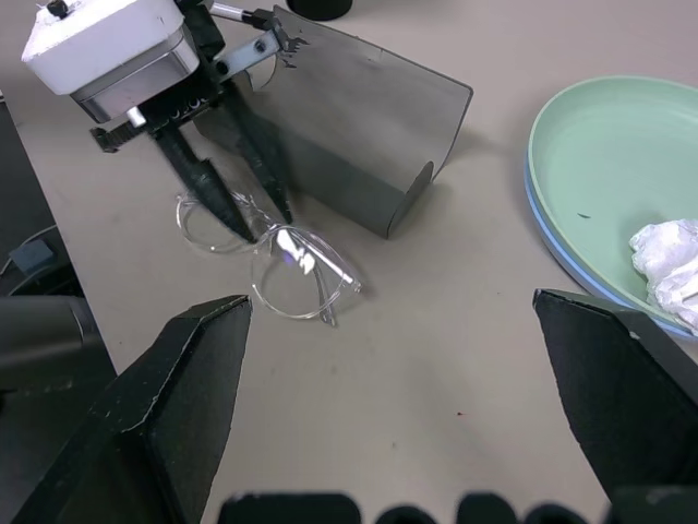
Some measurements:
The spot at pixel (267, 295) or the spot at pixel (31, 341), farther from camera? Of the spot at pixel (267, 295) and the spot at pixel (31, 341), the camera is farther from the spot at pixel (31, 341).
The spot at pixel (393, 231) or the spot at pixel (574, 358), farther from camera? Of the spot at pixel (393, 231) and the spot at pixel (574, 358), the camera is farther from the spot at pixel (393, 231).
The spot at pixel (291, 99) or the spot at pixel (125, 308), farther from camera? Of the spot at pixel (291, 99) and the spot at pixel (125, 308), the camera is farther from the spot at pixel (291, 99).
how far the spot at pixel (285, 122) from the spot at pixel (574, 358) Going straight from the spot at pixel (285, 122) to the spot at pixel (574, 358) covers 0.210m.
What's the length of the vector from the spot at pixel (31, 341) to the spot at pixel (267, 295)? The straight-line distance between the spot at pixel (31, 341) and the spot at pixel (267, 295) is 0.269m.
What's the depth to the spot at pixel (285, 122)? The spot at pixel (285, 122) has a depth from the camera of 0.251m.
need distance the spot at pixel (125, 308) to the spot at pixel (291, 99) As the crow flies, the spot at pixel (125, 308) to the spot at pixel (291, 99) is 0.158m.
